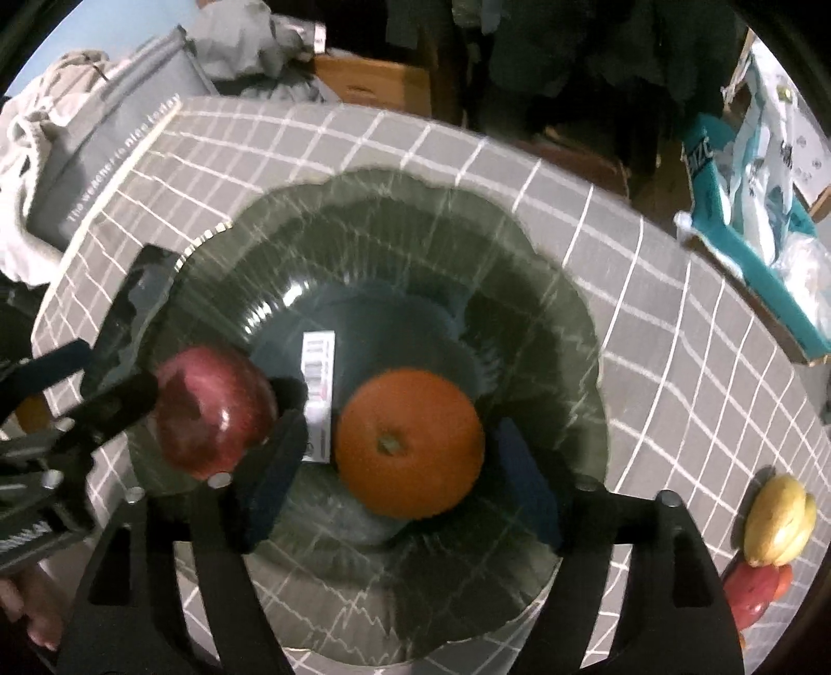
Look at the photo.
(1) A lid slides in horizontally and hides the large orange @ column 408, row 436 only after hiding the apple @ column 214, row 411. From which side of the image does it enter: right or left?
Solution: left
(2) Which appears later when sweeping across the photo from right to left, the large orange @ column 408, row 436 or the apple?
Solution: the apple
